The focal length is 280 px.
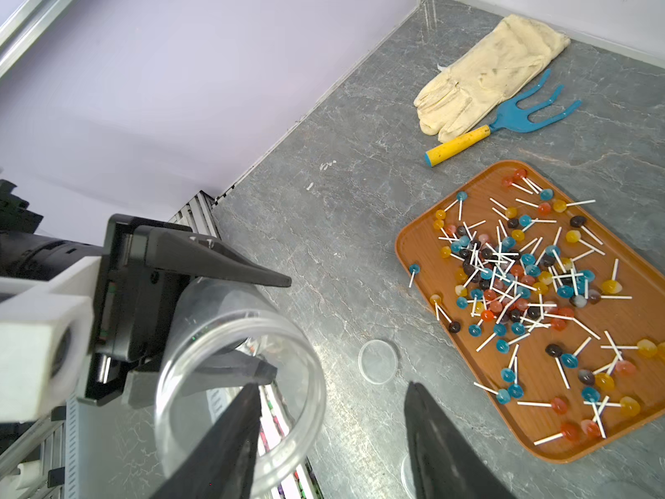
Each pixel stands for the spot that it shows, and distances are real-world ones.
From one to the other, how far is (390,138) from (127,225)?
0.472 m

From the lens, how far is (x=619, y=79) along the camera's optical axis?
1.301 feet

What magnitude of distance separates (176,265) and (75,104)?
54.6 centimetres

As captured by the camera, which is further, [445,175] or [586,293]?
[445,175]

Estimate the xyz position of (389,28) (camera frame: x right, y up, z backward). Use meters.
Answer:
(0.137, 0.497, -0.664)

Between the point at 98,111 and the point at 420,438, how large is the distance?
2.232 ft

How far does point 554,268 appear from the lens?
35.1cm

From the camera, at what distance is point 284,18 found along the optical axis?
0.549 meters

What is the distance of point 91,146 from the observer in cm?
53.2

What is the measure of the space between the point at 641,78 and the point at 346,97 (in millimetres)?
470

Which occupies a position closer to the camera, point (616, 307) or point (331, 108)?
point (616, 307)

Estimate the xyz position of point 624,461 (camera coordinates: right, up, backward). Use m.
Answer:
(0.287, -0.194, -0.281)

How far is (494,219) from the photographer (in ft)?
1.316

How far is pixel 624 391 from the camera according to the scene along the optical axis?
0.964 feet

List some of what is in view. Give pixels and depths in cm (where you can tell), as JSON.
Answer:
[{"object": "candies", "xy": [524, 285], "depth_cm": 35.4}, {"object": "orange tray", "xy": [663, 311]}]

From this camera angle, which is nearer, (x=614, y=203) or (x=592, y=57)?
(x=614, y=203)

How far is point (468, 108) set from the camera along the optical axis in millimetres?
468

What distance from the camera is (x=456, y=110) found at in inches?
18.73
